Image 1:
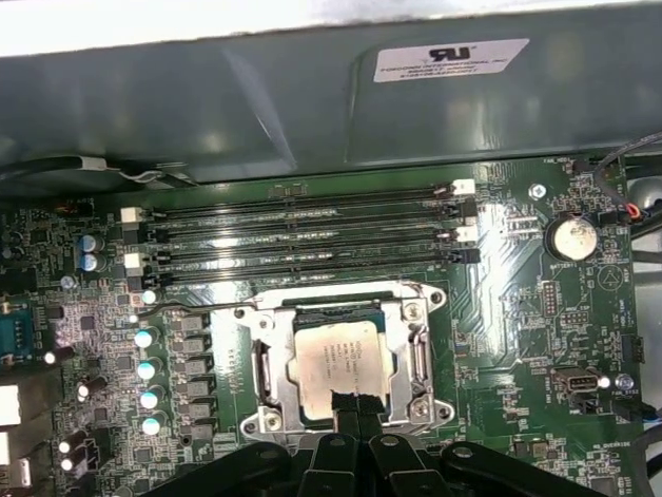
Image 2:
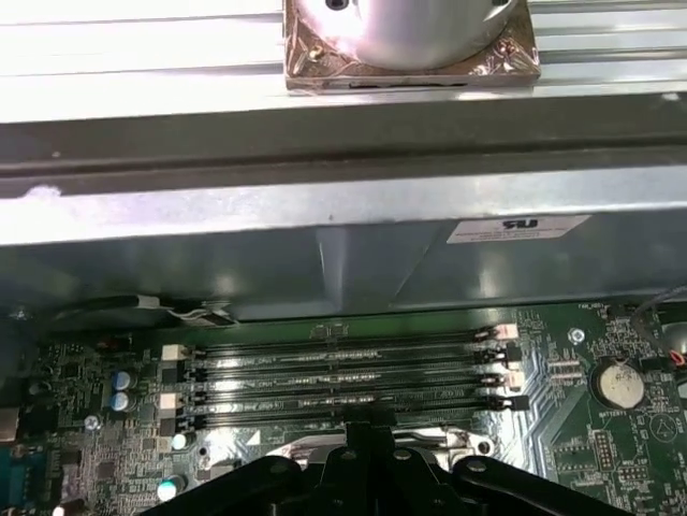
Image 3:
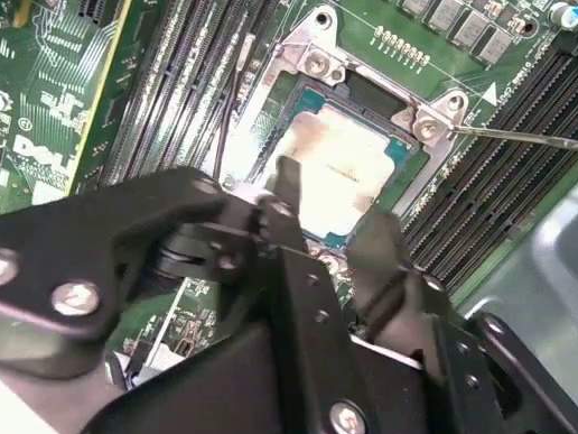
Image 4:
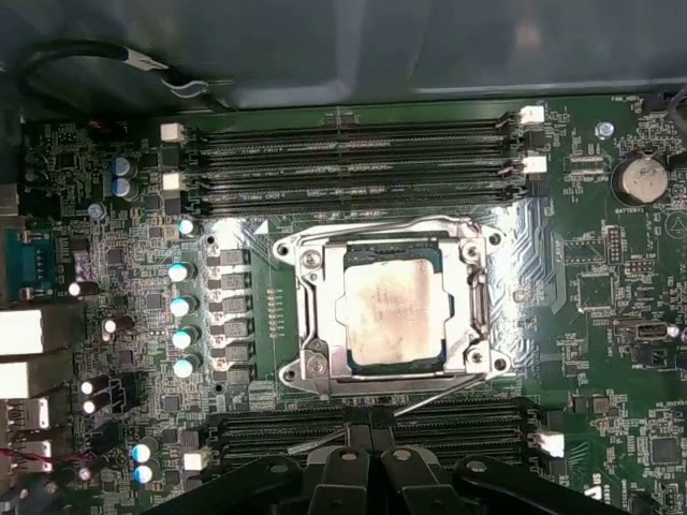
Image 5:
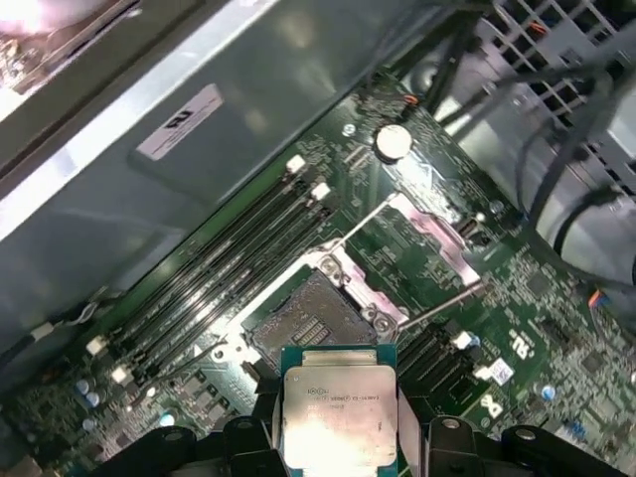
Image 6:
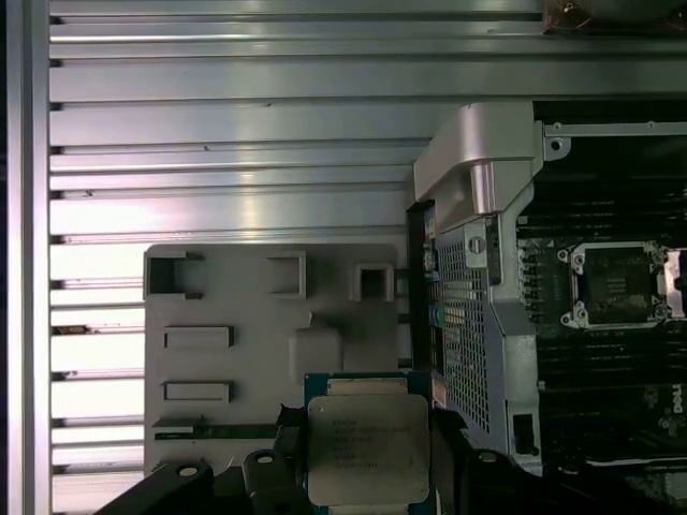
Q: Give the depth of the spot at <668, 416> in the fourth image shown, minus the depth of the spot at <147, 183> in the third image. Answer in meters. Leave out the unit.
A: 0.092
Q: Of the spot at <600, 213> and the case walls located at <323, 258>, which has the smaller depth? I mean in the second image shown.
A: spot at <600, 213>
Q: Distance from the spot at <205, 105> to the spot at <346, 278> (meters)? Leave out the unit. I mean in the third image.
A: 0.095
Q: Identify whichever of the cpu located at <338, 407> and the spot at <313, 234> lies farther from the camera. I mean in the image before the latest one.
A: spot at <313, 234>
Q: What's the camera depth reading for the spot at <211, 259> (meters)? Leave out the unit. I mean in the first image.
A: 0.202
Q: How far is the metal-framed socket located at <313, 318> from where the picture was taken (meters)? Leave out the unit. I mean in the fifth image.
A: 0.231
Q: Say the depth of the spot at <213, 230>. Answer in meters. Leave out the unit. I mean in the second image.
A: 0.060
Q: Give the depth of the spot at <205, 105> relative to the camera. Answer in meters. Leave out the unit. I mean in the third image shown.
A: 0.167
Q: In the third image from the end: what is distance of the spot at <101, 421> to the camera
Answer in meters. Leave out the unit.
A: 0.191
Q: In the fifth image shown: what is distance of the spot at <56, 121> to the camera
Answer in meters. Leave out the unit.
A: 0.083
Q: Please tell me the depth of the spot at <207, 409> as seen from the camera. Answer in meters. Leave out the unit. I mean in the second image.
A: 0.194
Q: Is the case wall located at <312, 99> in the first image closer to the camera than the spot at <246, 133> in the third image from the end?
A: yes
